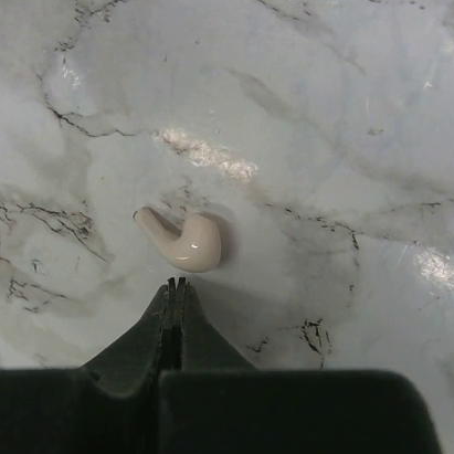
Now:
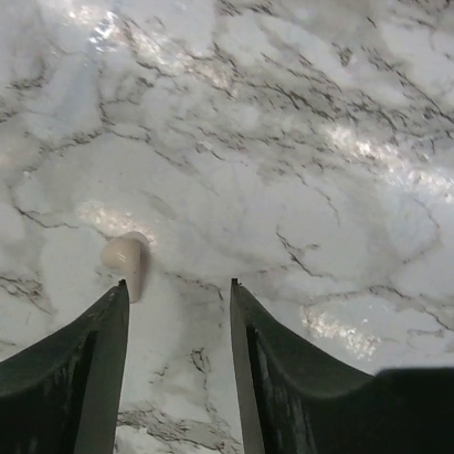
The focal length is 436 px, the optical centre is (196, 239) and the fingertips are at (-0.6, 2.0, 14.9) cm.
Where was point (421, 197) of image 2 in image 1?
out of view
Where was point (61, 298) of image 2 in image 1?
[118, 239]
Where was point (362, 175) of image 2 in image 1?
out of view
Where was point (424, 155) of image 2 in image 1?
out of view
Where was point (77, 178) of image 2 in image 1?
[132, 56]
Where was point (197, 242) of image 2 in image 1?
[320, 155]
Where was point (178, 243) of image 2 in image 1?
[289, 157]
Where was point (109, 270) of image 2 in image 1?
[183, 199]
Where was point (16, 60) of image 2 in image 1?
out of view
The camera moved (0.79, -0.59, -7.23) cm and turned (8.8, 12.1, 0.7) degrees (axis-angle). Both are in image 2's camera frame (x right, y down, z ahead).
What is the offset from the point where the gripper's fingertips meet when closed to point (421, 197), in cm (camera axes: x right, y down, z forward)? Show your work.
In image 1: out of view, so can't triangulate
Depth ≈ 18.4 cm
Right of the camera = (x - centre x) * depth / focal length = (421 - 196) * 18.4 / 436 = 9.5 cm
Down from the camera = (y - centre y) * depth / focal length = (197 - 239) * 18.4 / 436 = -1.8 cm
Offset = (right, down, depth) - fingertips = (9.5, -1.8, 18.4) - (-0.6, 2.0, 14.9) = (10.1, -3.8, 3.5) cm
Between the fingers? no
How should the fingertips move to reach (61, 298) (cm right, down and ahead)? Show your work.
In image 1: (118, 239)
Lens distortion: small
Corrected for the turn = (118, 239) rotated by (-8.8, -12.1, -0.7) degrees = (16, 311)
Shift in x = 16 - 61 = -45 px
Pixels from centre = 16 - 196 = -180 px
Depth = (focal length * move right - pixels from centre * move ahead) / shift = (436 * 0.79 - (-180) * (-7.23)) / (-45) = (344.44 - 1301.4) / (-45) = -956.96 / (-45) = 21.3 cm
Right of the camera = (x - centre x) * depth / focal length = (61 - 196) * 21.3 / 436 = -6.6 cm
Down from the camera = (y - centre y) * depth / focal length = (298 - 239) * 21.3 / 436 = 2.9 cm
Offset = (right, down, depth) - fingertips = (-6.6, 2.9, 21.3) - (-0.6, 2.0, 14.9) = (-6.0, 0.9, 6.4) cm
Between the fingers? no
